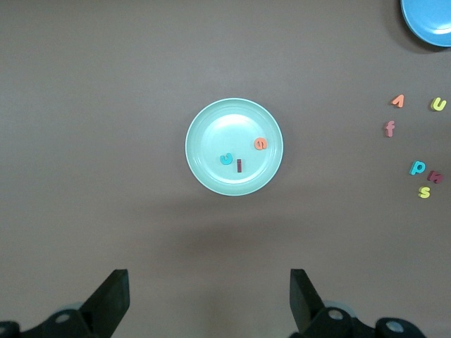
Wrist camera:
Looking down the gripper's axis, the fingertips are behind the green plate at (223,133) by 16 inches.
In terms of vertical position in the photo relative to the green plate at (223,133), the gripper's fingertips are further down.
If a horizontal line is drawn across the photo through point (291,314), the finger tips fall above it.
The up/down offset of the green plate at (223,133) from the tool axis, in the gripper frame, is 4 inches up.
